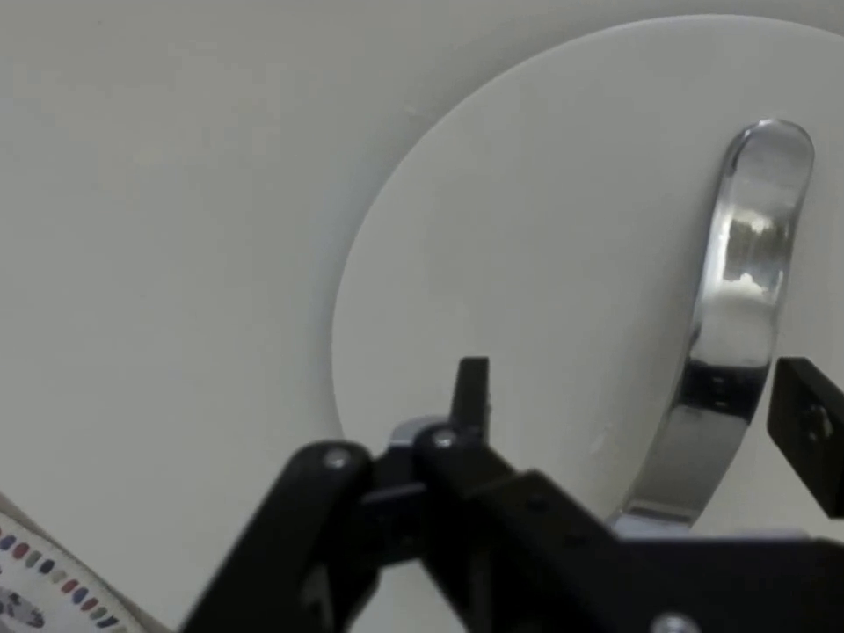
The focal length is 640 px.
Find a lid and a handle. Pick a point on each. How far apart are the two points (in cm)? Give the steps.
Lid: at (541, 220), depth ≈ 17.9 cm
Handle: at (741, 309), depth ≈ 17.2 cm
Difference in the image plane ≈ 5.8 cm
Depth difference = 17.9 - 17.2 = 0.7 cm
Total distance = √(difference in the image plane² + depth difference²) = √(5.8² + 0.7²) = 5.8 cm
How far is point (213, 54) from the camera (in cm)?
17.2
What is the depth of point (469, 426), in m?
0.125
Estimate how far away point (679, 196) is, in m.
0.172
